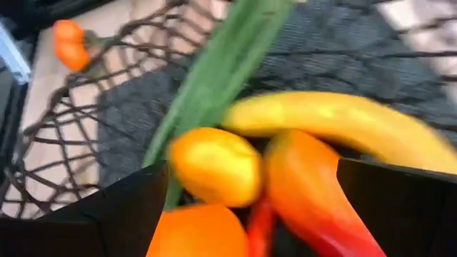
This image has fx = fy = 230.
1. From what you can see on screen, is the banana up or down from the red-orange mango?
Up.
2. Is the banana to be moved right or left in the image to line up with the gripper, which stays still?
Left.
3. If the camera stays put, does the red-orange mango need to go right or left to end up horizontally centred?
Left.
